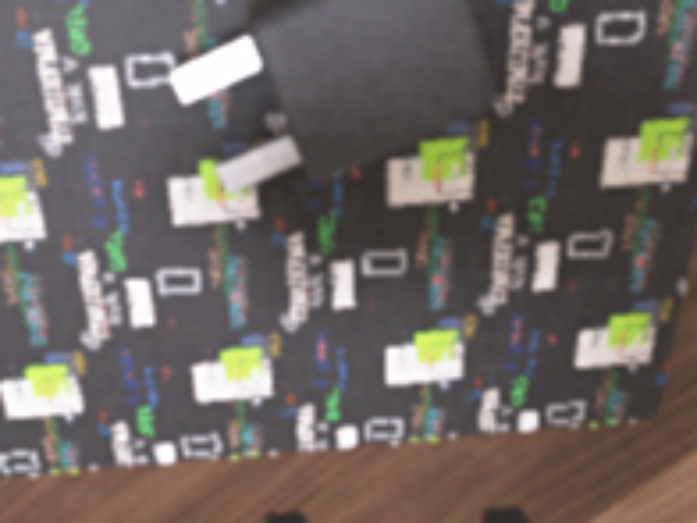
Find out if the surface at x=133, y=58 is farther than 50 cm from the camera No
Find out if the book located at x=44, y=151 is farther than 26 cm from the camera No
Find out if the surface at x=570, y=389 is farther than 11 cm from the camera Yes
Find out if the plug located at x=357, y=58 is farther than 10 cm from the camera Yes
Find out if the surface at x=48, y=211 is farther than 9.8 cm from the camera Yes
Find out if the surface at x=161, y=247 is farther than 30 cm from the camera No
